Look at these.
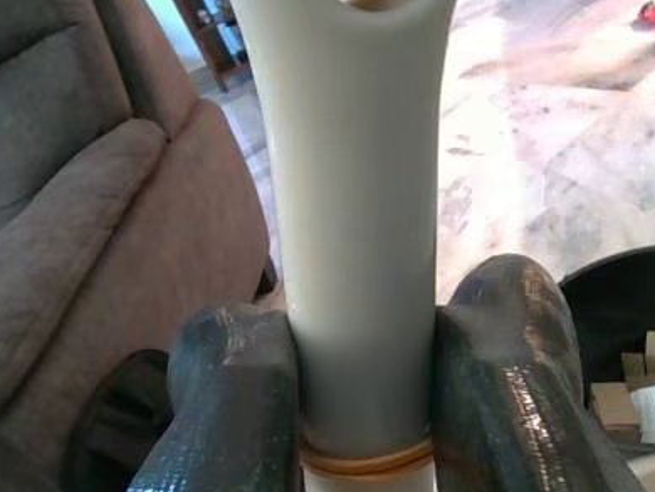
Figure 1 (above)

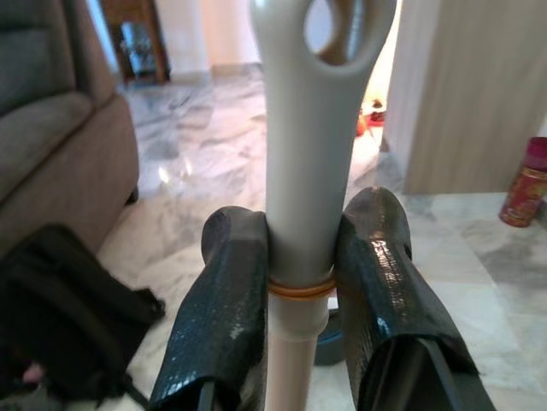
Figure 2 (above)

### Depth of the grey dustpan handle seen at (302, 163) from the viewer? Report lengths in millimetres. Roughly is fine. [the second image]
Approximately 77 mm.

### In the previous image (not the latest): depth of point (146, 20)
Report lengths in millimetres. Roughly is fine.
That's 1286 mm.

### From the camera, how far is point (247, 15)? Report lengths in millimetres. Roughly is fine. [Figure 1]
About 72 mm.

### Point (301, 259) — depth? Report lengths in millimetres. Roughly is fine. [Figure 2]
I'd estimate 91 mm.

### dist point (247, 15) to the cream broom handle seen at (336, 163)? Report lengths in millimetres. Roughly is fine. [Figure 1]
Just about 18 mm.

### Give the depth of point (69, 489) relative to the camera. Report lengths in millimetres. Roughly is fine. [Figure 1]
It's roughly 821 mm from the lens.

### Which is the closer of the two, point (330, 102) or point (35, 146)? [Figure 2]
Point (330, 102) is in front.

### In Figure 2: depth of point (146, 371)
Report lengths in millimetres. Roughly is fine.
Maybe 897 mm.

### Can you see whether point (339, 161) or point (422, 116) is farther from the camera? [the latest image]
Point (422, 116) lies farther out.

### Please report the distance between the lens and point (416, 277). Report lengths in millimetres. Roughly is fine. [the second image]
Depth: 75 mm.

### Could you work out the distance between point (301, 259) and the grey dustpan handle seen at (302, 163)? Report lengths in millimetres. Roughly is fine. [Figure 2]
Somewhere around 27 mm.

